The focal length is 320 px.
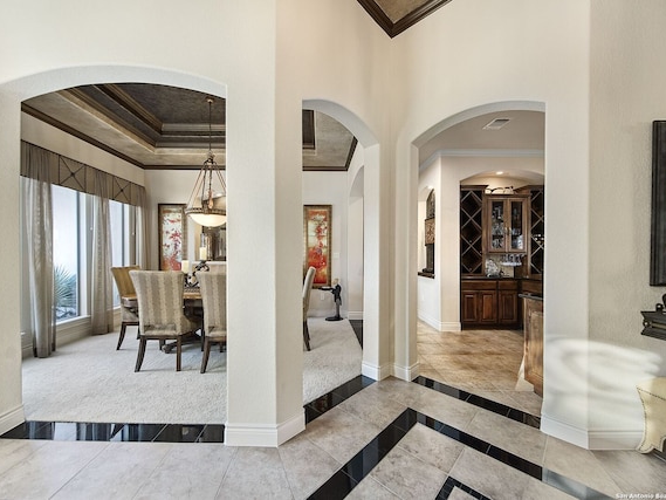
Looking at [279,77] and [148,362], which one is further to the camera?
[148,362]

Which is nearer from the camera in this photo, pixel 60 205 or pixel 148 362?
pixel 148 362

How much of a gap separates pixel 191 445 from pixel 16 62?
2.79m

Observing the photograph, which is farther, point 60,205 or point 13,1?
point 60,205

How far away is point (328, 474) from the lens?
70.4 inches

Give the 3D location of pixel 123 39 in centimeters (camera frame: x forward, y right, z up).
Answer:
(213, -137, 139)

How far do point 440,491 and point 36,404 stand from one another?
10.2 feet

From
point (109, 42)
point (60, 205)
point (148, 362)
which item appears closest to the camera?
point (109, 42)

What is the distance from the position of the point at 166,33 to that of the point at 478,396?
363 cm

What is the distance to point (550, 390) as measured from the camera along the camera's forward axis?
2144 mm

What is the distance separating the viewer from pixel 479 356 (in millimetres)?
3797

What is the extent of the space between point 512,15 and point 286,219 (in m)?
2.28

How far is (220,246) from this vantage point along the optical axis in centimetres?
622

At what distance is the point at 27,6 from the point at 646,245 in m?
4.37

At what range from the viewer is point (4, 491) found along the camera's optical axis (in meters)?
1.70

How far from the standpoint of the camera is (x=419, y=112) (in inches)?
116

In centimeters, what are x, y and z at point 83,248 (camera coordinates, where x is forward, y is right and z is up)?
(495, -378, 2)

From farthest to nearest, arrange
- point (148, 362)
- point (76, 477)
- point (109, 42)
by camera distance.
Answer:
1. point (148, 362)
2. point (109, 42)
3. point (76, 477)

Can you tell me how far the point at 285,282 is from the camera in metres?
2.16

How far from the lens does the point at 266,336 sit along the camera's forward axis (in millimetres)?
2100

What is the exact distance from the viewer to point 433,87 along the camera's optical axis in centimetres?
284

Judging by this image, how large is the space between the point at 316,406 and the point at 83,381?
2335mm

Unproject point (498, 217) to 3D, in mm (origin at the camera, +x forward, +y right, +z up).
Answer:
(5294, 2799, 555)
